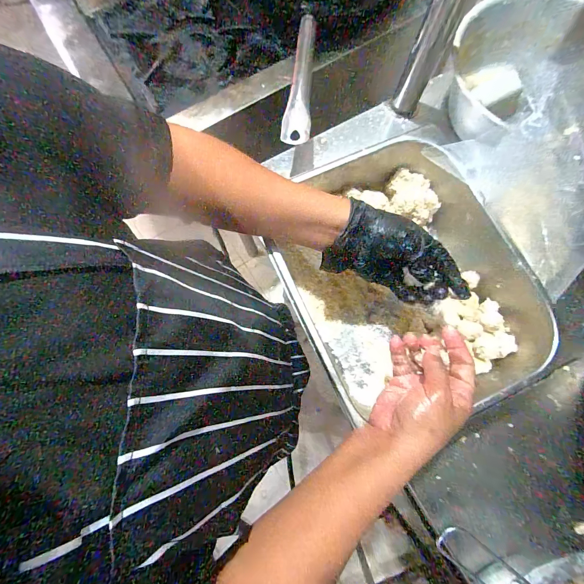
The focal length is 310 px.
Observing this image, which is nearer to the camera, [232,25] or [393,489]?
[393,489]

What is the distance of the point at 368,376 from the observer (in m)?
0.417

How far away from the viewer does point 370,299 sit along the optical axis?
17.20 inches

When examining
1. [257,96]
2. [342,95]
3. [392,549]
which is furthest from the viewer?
[342,95]

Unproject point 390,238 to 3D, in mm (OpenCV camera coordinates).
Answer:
(97, -52, 309)

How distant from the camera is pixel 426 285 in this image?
0.343m

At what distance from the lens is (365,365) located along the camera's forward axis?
0.422m

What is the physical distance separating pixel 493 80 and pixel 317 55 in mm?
317

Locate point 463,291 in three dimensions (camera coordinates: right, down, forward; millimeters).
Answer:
(177, 0, 325)

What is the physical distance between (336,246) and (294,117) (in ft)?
0.646

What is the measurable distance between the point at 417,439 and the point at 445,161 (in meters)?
0.318

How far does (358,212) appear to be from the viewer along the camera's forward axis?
30.8 cm

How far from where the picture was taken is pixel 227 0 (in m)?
0.581

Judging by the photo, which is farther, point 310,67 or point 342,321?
point 310,67

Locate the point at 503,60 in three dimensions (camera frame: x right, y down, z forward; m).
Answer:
(0.363, -0.398, 0.541)

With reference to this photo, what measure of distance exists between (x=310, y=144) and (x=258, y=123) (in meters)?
0.140

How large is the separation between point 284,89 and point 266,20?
137mm

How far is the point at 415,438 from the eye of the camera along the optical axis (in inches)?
10.35

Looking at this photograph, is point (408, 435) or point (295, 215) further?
point (295, 215)

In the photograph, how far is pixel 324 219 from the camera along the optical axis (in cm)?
31.5

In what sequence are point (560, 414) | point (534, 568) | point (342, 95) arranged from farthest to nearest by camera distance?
point (342, 95) → point (560, 414) → point (534, 568)

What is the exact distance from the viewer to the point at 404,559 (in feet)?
1.129

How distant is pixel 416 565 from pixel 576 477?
23.0 centimetres
